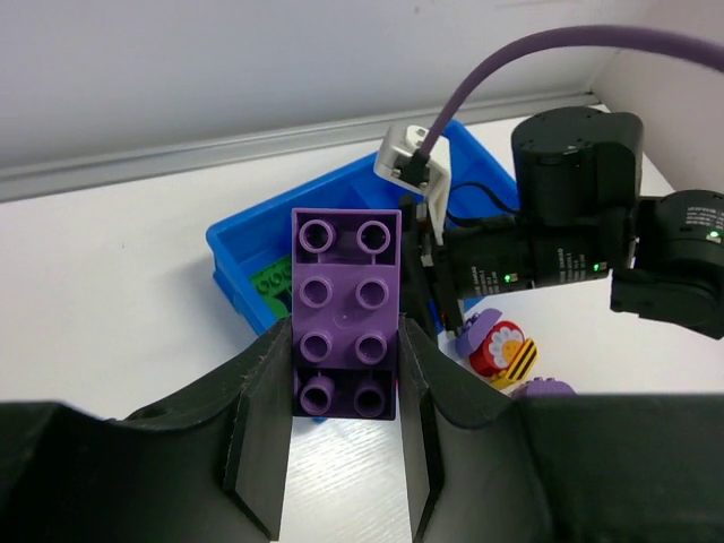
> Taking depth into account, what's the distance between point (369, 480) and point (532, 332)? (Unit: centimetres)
26.7cm
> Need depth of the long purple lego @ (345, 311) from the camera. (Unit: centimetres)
12.9cm
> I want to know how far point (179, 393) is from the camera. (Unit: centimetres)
8.5cm
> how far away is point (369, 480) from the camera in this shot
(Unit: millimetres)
412mm
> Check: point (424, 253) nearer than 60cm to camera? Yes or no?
yes
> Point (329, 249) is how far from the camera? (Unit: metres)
0.131m
